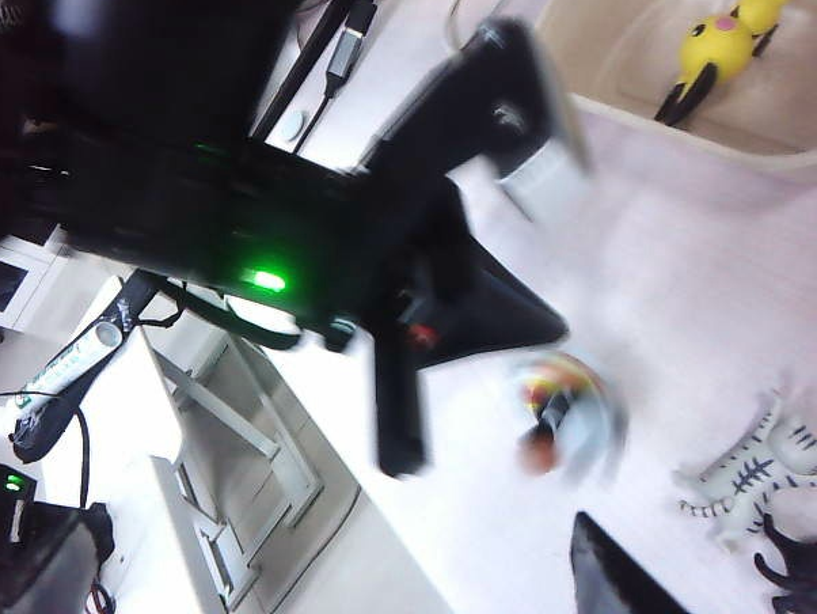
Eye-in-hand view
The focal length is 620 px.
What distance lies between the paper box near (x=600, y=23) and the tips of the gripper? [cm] The Euclidean distance from the gripper fingertips to the paper box near (x=600, y=23) is 33.9 cm.
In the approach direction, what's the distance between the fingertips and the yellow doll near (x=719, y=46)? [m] In the pointing direction, the distance still to close between the jaws and the yellow doll near (x=719, y=46) is 0.240 m.
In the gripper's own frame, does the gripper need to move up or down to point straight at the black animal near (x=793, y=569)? To aim directly at the black animal near (x=793, y=569), the end effector must shift, in its own frame, down.
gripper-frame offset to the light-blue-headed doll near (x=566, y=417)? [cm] Using the gripper's own axes, the move from the fingertips to the light-blue-headed doll near (x=566, y=417) is 9.0 cm right, 12.6 cm down and 15.8 cm forward.
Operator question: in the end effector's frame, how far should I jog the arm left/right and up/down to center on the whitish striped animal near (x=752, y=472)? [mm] The in-plane displacement from the gripper axis to the whitish striped animal near (x=752, y=472) amounts to 147 mm right and 106 mm down.
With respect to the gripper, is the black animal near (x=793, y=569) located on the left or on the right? Compared with the jaws, the black animal near (x=793, y=569) is off to the right.
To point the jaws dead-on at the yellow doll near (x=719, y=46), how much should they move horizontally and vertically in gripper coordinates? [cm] Aligning the claw with the yellow doll near (x=719, y=46) in the end effector's frame takes 15.4 cm right and 2.7 cm up.
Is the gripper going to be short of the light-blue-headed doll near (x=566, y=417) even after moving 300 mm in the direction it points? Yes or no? No
